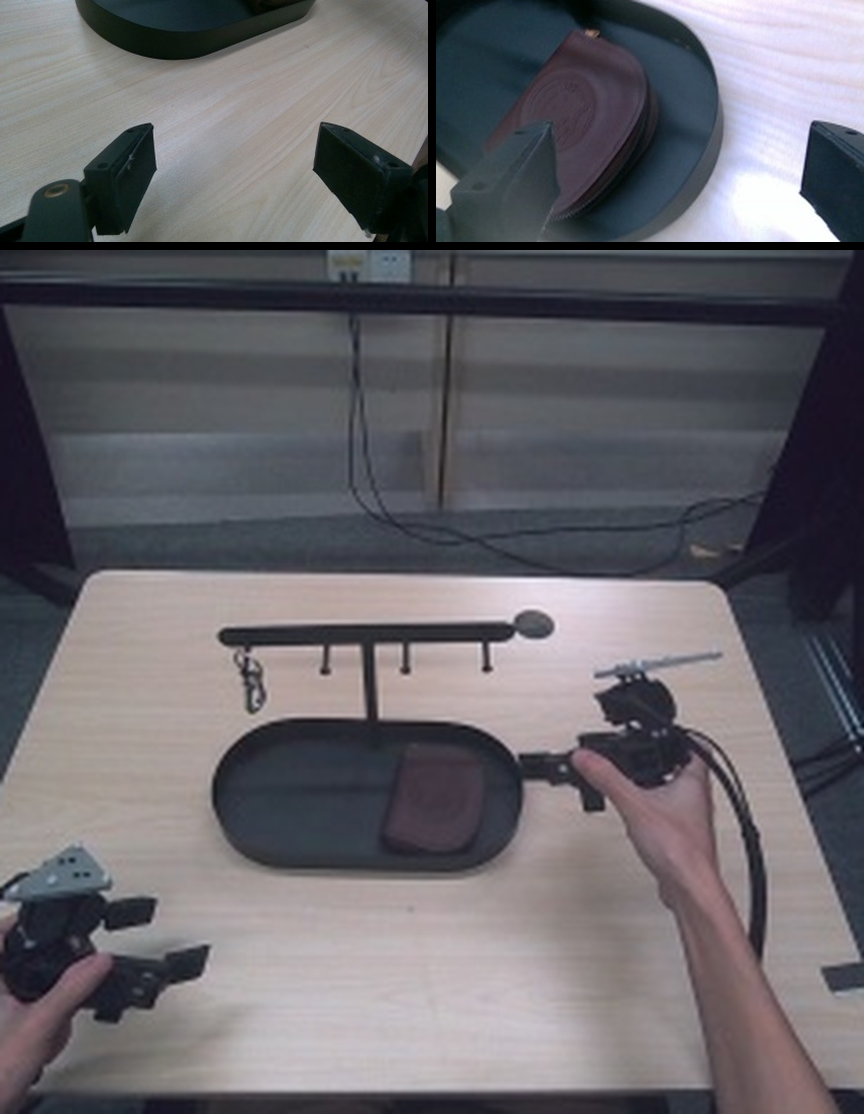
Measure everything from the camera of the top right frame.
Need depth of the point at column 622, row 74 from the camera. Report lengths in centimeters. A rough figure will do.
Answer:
20cm
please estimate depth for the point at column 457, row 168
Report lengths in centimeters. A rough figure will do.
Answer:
25cm
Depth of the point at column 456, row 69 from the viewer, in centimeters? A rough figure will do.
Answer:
30cm
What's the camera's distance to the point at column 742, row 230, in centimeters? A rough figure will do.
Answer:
18cm
